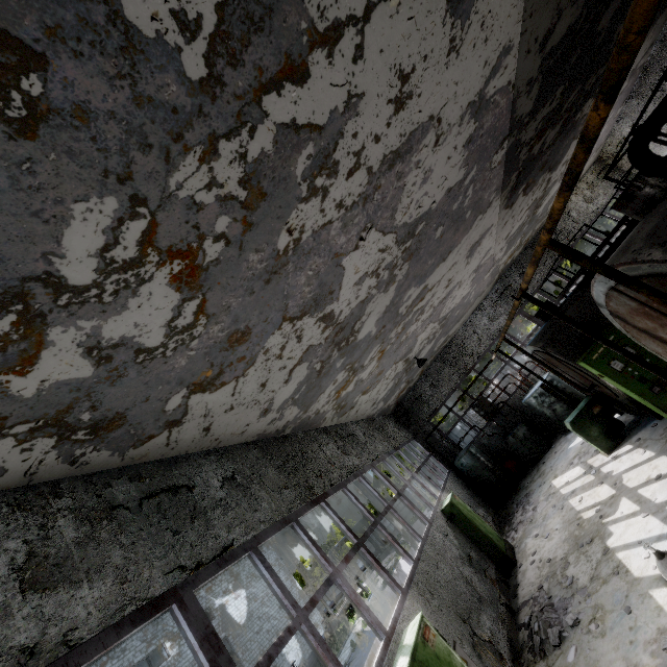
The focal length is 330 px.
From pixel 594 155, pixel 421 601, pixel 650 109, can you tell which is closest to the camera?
pixel 421 601

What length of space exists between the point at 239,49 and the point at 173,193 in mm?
1273

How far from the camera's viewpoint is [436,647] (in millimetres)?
5051

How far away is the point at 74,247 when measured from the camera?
2697mm

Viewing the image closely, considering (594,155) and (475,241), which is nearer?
(475,241)

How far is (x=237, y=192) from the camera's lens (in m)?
3.46

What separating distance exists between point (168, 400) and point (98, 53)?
380 cm

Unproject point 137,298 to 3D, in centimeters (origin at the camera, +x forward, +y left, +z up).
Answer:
(337, 198, 35)

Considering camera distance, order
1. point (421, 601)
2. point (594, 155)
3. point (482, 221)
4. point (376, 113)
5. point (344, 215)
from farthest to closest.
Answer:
point (594, 155)
point (482, 221)
point (421, 601)
point (344, 215)
point (376, 113)

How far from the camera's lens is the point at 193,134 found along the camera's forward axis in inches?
111

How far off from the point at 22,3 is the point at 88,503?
463 cm

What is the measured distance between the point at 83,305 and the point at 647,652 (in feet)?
28.3

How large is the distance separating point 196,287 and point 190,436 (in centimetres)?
300

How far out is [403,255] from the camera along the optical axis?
7465mm

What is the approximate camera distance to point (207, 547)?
4.57m

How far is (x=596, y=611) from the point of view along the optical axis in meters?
6.25

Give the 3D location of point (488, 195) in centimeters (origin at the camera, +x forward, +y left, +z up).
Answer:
(909, -422, 376)

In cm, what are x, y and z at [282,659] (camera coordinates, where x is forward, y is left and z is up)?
(2828, 429, -2762)

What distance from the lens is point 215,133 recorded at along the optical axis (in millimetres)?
2953

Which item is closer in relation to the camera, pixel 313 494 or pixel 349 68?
pixel 349 68

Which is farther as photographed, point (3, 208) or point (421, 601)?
point (421, 601)

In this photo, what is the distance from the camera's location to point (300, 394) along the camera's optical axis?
7992 millimetres

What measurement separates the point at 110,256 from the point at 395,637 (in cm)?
675
